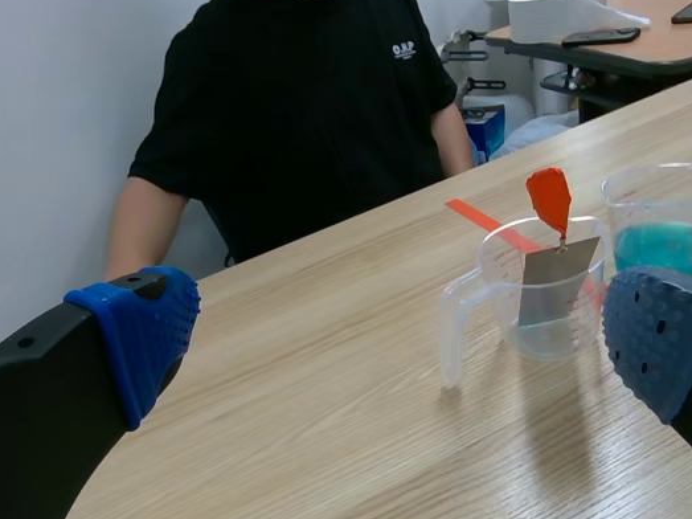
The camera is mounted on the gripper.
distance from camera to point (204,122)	77cm
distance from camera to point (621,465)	31cm
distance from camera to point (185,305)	11cm
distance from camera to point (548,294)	34cm
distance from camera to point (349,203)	85cm
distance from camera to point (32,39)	72cm
